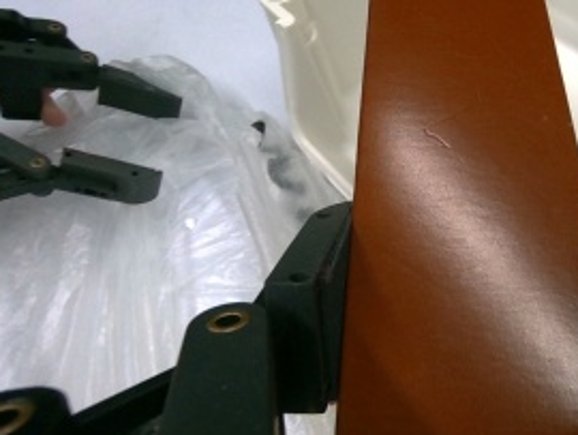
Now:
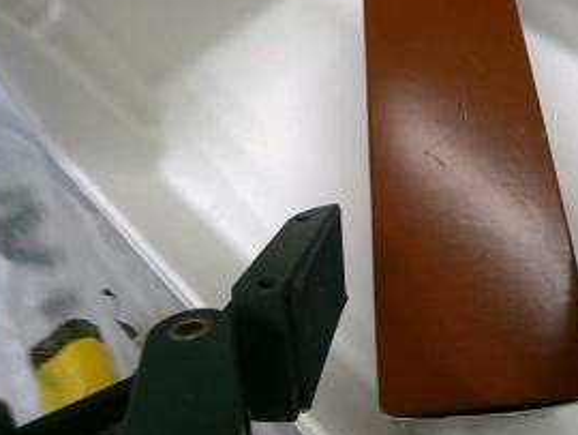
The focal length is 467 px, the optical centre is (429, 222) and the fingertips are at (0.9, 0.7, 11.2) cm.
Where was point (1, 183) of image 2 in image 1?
[270, 139]
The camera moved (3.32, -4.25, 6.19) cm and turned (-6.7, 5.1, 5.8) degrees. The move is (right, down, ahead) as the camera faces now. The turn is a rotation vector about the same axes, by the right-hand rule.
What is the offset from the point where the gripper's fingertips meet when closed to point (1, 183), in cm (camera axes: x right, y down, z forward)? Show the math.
Match in image 1: (270, 139)
Lens distortion: small
Without the rotation = (270, 139) rotated by (6.7, -5.1, -5.8) degrees = (206, 97)
Parallax in x = 206 - 1 = 205 px
Pixels from centre = 206 - 429 = -223 px
Depth = (focal length · move right - pixels from centre · move ahead) / parallax = (467 · 3.32 - (-223) · 6.19) / 205 = (1550.44 - (-1380.37)) / 205 = 2930.81 / 205 = 14.3 cm
Right of the camera ≈ -13.3 cm
Down from the camera ≈ -1.2 cm
From the fingertips = (right, down, depth) - fingertips = (-13.3, -1.2, 14.3) - (0.9, 0.7, 11.2) = (-14.2, -1.9, 3.1) cm
Between the fingers? no
